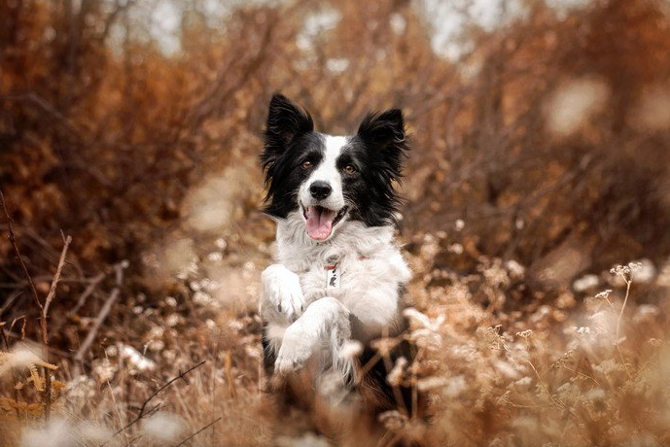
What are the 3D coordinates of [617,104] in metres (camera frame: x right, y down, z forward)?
(4.51, -1.90, 9.73)

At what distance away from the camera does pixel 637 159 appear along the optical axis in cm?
906

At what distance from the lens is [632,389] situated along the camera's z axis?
8.50 ft

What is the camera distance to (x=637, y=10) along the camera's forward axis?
9726 mm

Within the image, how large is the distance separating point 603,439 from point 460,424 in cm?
57

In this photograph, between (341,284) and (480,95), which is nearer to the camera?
(341,284)

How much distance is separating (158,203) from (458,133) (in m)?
4.79

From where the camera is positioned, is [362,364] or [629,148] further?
[629,148]

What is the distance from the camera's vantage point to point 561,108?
939 cm

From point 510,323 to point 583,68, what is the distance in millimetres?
5586

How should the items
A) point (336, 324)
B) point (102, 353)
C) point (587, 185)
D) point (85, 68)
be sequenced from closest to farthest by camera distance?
point (336, 324)
point (102, 353)
point (85, 68)
point (587, 185)

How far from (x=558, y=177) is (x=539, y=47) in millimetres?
2148

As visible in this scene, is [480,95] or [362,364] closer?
[362,364]

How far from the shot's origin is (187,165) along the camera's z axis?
6.86 meters

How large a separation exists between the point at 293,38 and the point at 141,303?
3865 mm

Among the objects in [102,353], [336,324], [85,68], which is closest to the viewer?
[336,324]

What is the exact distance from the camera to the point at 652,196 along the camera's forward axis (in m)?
8.72

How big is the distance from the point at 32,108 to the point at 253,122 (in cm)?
242

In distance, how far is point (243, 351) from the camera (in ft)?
15.4

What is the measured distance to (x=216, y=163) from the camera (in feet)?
22.9

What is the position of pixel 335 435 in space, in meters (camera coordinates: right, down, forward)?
(0.00, 1.00, 2.86)

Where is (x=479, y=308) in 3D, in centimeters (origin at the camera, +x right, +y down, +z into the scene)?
(125, 74, 528)

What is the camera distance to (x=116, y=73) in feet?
25.7
